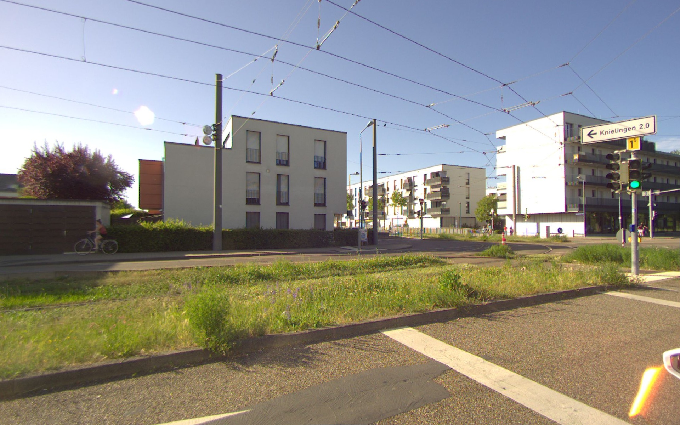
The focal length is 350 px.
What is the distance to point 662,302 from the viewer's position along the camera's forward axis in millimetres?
6149

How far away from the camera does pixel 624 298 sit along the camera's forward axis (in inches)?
252

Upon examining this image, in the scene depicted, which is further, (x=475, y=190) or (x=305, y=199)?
(x=475, y=190)

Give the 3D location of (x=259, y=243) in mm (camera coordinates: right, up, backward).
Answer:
(-5199, -1694, -21784)

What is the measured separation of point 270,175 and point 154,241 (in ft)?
31.8

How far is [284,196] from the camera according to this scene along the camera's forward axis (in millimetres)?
26932

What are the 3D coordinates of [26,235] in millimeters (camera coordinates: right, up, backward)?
(-15028, -937, -16572)

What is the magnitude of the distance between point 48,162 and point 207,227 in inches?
495

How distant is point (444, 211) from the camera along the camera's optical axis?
7021cm

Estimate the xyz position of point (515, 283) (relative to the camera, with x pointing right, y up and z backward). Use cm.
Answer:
(335, -128, -676)

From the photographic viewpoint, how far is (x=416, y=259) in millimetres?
12081

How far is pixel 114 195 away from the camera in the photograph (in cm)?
2530

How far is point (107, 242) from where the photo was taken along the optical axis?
1701 centimetres

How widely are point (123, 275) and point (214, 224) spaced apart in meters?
11.2

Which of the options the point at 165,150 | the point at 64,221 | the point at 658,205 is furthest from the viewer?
the point at 658,205

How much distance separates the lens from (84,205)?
57.6 feet

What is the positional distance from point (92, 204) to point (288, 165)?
12.9m

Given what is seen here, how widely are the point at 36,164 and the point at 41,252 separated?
11.8 m

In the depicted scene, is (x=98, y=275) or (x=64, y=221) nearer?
(x=98, y=275)

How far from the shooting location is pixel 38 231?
16.8 meters

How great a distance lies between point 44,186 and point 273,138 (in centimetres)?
1451

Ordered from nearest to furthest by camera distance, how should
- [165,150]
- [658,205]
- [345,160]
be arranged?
[165,150]
[345,160]
[658,205]
